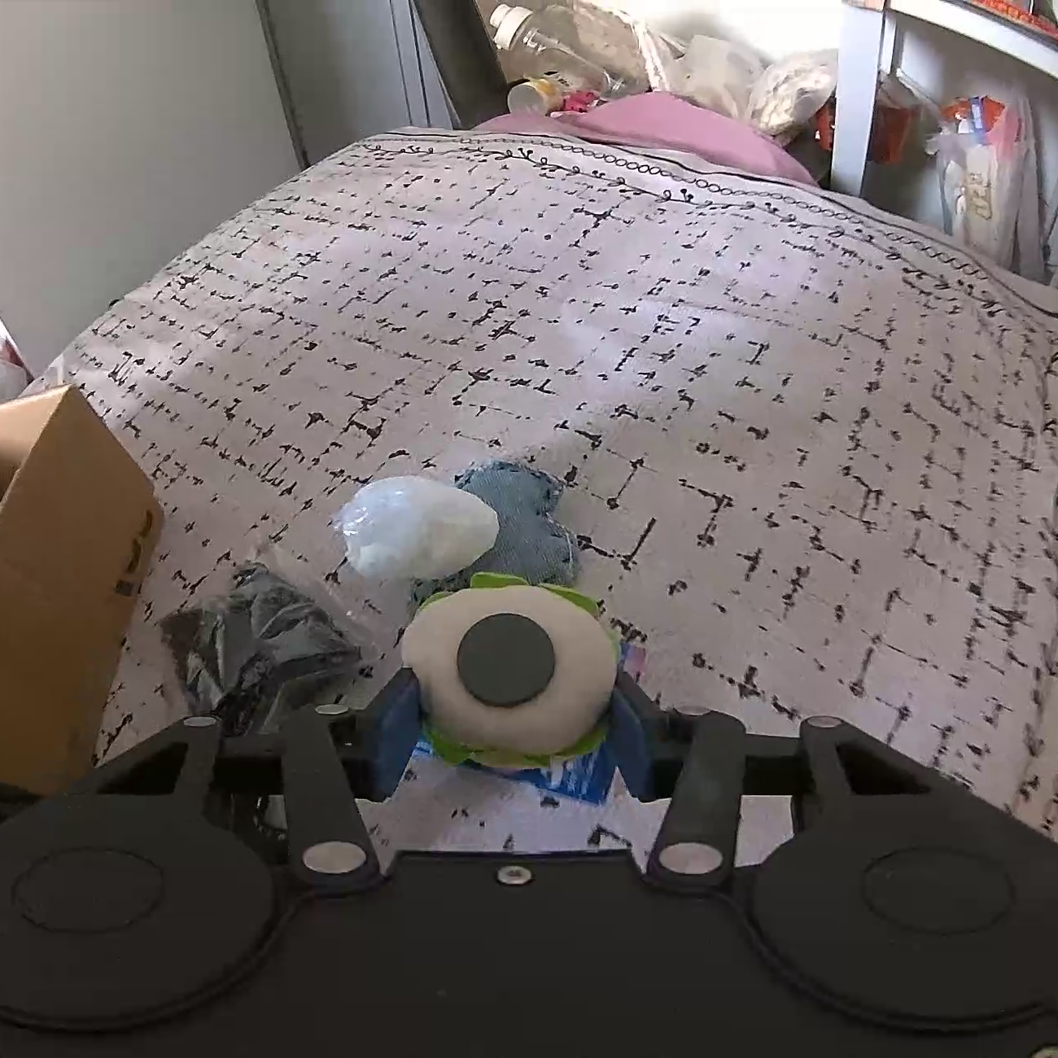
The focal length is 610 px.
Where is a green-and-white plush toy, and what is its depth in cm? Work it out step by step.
Position in the image: (509, 660)
Opposite edges: (403, 661), (614, 682)
Apparent size = sqrt((614 - 403)^2 + (682 - 661)^2) = 212 px
Physical size ≈ 4.9 cm
Depth = focal length * physical size / apparent size = 610 * 4.9 / 212 = 14.1 cm
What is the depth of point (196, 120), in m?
1.11
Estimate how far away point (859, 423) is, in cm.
25.4
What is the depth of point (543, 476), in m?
0.24
